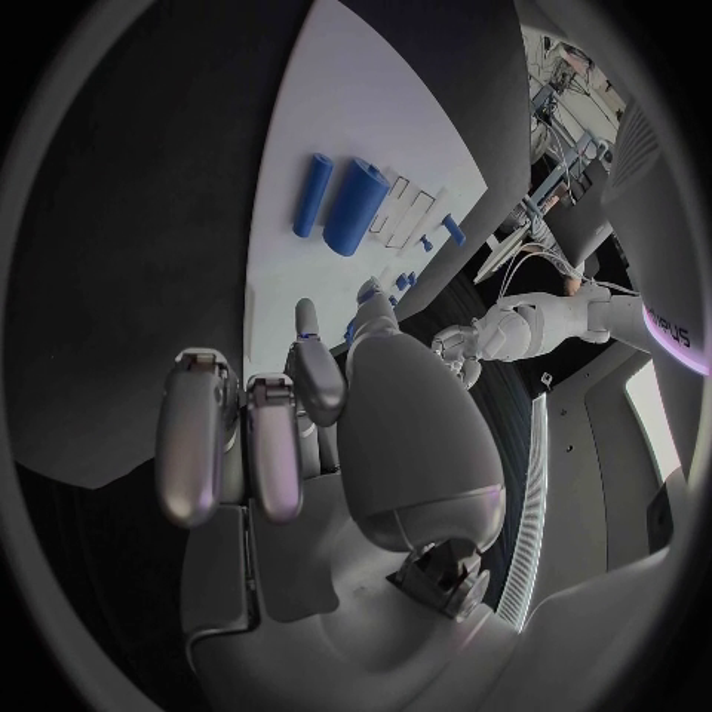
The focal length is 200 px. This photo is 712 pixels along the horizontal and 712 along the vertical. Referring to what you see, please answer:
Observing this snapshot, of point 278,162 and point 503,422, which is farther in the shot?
point 503,422

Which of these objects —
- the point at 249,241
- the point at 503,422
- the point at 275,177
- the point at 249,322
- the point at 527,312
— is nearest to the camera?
the point at 275,177

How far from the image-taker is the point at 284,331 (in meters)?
0.26

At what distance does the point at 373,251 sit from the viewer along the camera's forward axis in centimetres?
23.7

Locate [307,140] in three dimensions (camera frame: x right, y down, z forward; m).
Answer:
(-0.026, -0.105, 0.093)

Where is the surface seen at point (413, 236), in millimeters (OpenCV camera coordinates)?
(87, -133, 254)

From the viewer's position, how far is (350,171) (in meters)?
0.12

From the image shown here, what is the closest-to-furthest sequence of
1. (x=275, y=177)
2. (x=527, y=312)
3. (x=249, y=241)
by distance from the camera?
(x=275, y=177)
(x=249, y=241)
(x=527, y=312)

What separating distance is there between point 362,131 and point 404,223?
0.351 ft

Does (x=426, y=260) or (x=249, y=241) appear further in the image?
(x=426, y=260)

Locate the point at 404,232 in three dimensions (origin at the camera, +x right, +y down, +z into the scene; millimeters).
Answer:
(62, -115, 213)

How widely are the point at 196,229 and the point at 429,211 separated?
25.7cm

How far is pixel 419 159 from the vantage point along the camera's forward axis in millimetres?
152

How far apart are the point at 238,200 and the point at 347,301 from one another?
221 millimetres

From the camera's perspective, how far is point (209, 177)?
7.9cm

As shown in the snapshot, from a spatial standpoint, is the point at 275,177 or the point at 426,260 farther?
the point at 426,260

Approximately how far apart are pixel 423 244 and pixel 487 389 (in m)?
1.91

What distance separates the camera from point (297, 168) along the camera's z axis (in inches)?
4.12

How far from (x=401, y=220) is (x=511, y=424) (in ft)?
7.32

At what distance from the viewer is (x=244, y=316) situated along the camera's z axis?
0.19 m

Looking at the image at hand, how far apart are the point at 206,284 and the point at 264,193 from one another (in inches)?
2.91

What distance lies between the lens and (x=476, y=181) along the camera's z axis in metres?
0.23

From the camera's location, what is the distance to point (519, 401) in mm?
1823
